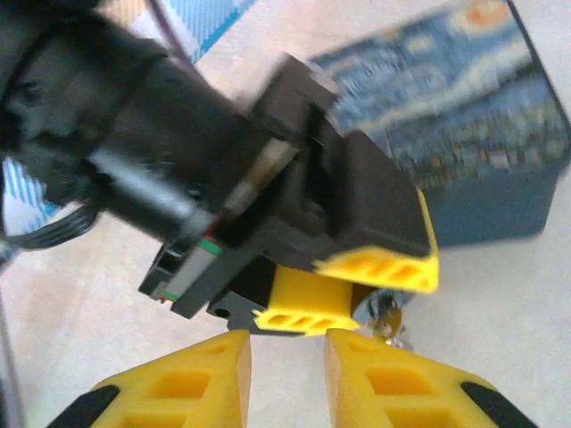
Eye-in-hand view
The tin seen at x=464, y=116 and the surface at x=343, y=177: distance in metres? Reply in plain English. Answer: The distance separating the tin seen at x=464, y=116 and the surface at x=343, y=177 is roughly 0.095 m.
How far is the surface at x=150, y=45 located from the surface at x=292, y=132 in metres? Reply in plain English. Answer: The real-world distance between the surface at x=150, y=45 and the surface at x=292, y=132 is approximately 0.057 m.
Tell me how far it is between the surface at x=442, y=105 and the surface at x=269, y=120. (in metres) Reply in plain English. Answer: Measured point to point, the surface at x=442, y=105 and the surface at x=269, y=120 are 0.137 m apart.
Answer this for the image: the tin seen at x=464, y=116 closer to the camera than the surface at x=343, y=177? Answer: Nope
